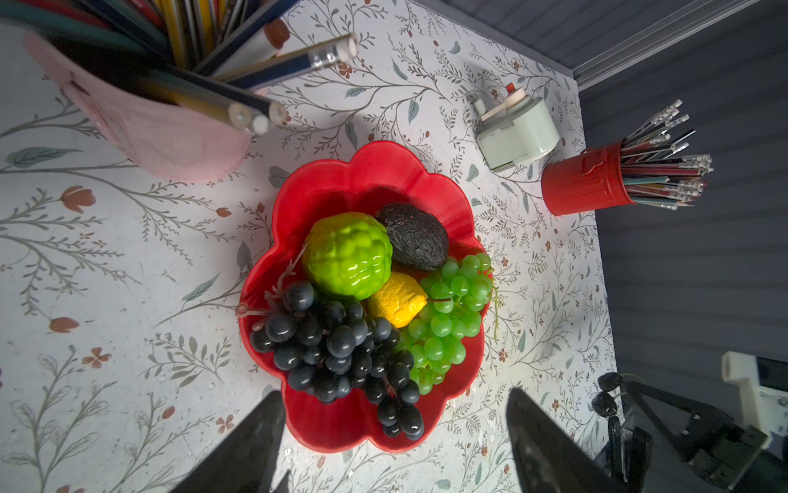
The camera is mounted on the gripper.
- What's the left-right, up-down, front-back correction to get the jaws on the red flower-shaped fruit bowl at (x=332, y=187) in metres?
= 0.051 left, 0.023 up, 0.176 forward
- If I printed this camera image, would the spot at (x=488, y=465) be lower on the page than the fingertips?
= yes
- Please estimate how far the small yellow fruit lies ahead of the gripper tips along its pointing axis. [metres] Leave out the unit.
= 0.139
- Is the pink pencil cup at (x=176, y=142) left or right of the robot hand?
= left
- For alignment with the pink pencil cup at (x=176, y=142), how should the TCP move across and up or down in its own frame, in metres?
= 0.115 left, 0.068 up
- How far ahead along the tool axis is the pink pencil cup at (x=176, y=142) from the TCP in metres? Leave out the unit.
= 0.096
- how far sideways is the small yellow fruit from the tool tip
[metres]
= 0.006 right
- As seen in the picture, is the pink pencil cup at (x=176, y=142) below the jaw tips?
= no
